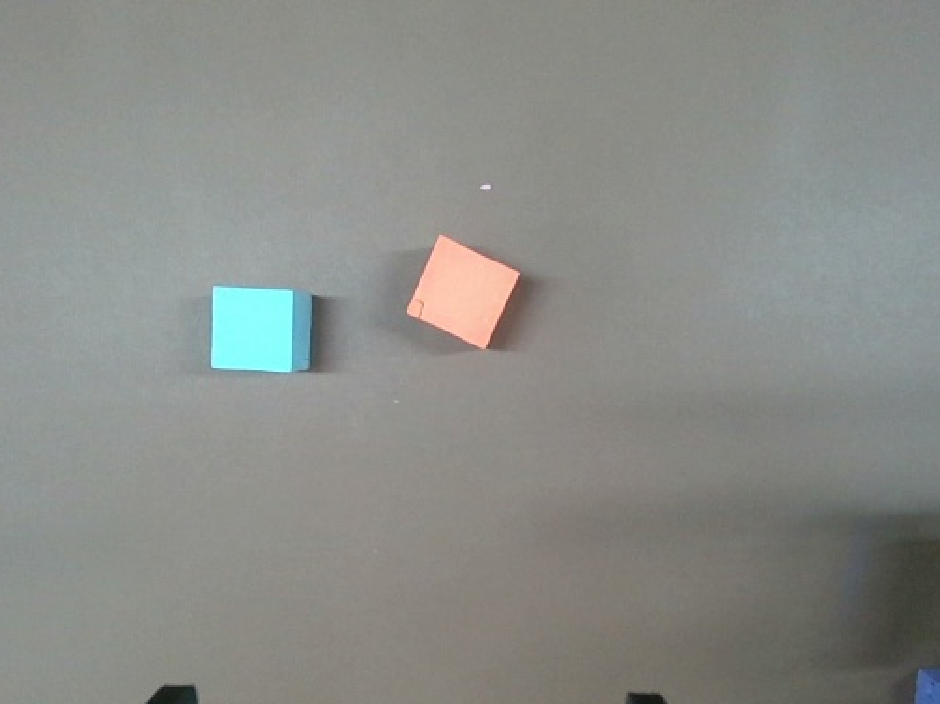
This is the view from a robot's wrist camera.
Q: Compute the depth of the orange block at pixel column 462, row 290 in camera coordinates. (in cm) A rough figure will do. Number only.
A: 51
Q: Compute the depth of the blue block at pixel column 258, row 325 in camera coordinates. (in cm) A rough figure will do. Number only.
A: 52
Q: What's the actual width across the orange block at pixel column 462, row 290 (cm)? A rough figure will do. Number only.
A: 6
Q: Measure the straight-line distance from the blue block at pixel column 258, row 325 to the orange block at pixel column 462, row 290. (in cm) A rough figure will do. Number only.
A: 15
